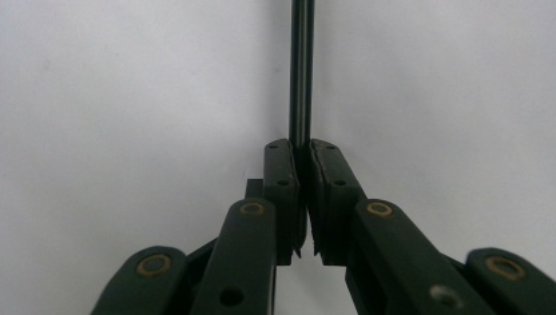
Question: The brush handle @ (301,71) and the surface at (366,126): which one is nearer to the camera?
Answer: The nearer one is the brush handle @ (301,71).

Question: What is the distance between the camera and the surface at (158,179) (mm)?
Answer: It's about 119 mm away.

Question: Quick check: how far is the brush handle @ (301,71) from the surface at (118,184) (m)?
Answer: My estimate is 0.087 m.

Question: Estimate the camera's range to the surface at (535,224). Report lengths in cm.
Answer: I'd say 13.3 cm.

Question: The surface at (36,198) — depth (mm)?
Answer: It's roughly 116 mm from the lens.

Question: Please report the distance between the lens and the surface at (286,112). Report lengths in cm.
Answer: Depth: 11.8 cm.

